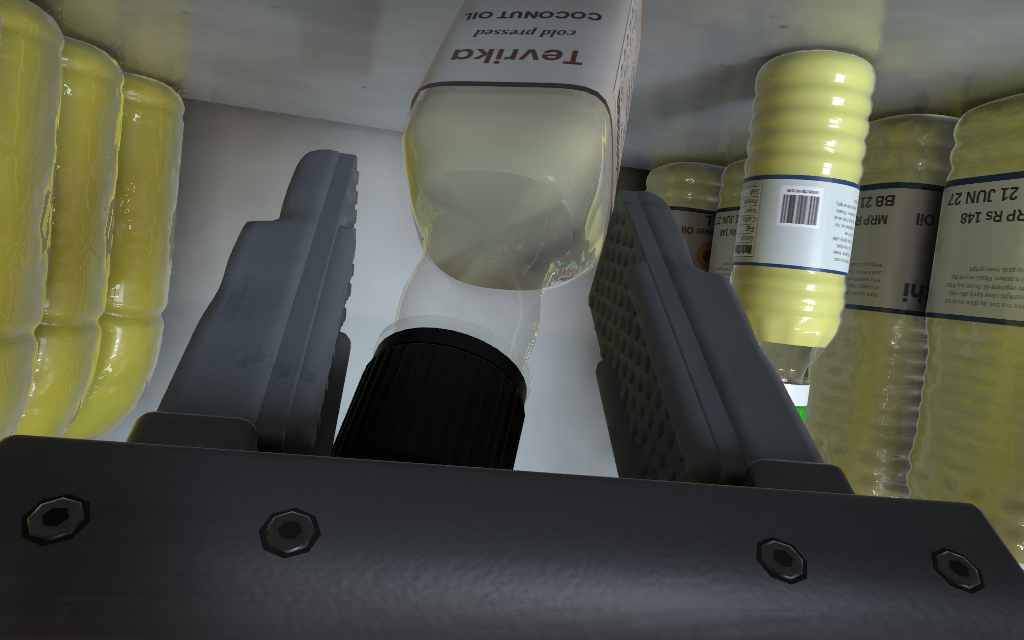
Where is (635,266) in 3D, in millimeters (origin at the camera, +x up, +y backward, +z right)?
(9, -126, 21)

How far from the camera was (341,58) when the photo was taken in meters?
0.39

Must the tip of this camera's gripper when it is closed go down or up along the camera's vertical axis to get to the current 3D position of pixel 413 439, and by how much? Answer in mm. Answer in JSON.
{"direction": "down", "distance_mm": 36}

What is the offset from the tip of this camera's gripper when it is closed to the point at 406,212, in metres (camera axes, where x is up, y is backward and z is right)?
(0.072, -0.465, -0.083)

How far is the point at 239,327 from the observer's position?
0.305 feet

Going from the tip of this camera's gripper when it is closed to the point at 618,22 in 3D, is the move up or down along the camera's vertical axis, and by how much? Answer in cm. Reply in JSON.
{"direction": "up", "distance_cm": 5.2}

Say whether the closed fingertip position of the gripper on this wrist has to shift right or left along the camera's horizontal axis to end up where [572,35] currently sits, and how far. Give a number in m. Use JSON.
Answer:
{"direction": "right", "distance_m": 0.020}

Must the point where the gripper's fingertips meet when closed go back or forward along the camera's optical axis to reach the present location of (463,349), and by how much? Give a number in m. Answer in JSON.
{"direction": "back", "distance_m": 0.033}

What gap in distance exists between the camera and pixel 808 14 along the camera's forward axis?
0.26 meters

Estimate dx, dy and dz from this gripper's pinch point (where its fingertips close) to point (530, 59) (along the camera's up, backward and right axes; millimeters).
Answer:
(38, -6, 10)

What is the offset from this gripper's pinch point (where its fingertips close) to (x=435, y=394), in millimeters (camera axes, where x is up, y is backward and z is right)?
(-30, 40, -5)

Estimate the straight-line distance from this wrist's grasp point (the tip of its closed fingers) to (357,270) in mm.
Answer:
476

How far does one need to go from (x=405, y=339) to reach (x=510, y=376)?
0.061 feet

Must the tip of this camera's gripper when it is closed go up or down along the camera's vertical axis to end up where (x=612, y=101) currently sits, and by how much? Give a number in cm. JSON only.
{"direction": "up", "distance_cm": 2.8}

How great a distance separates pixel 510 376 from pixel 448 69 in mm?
76

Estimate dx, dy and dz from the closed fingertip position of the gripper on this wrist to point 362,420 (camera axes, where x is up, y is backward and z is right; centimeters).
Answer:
(-3.4, 4.1, -1.7)

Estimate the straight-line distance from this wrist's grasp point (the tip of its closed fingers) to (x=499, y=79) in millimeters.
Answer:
33

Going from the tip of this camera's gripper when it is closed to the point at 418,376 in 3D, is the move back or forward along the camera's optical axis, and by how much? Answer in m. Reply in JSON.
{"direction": "back", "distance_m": 0.038}

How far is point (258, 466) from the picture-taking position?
2.54 inches

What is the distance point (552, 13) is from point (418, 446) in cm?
11.4
